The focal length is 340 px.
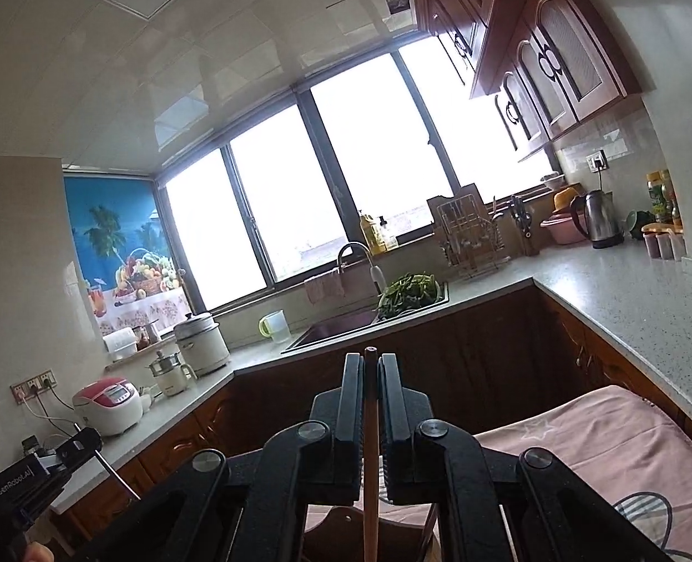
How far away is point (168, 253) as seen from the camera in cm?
236.0

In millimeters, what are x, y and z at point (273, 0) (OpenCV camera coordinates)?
(-343, -1222, 1099)

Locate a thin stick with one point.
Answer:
(117, 476)

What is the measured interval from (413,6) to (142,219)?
7.424ft

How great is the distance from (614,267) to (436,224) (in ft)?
3.021

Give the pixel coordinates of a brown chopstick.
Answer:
[370,515]

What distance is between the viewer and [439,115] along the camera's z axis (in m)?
1.846

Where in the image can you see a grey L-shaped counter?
(663, 304)

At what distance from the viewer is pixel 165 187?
239.1cm

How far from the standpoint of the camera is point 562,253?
127.4 centimetres

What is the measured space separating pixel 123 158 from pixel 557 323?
261.5 centimetres

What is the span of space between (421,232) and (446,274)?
347 millimetres

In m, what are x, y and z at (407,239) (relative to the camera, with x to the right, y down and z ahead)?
(0.355, -0.239, 1.961)

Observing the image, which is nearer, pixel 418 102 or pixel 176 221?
pixel 418 102

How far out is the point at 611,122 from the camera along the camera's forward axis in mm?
926

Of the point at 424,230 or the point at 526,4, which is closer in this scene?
the point at 526,4

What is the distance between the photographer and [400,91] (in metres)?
1.882

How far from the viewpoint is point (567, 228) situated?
1303 mm

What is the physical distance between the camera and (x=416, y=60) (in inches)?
71.24
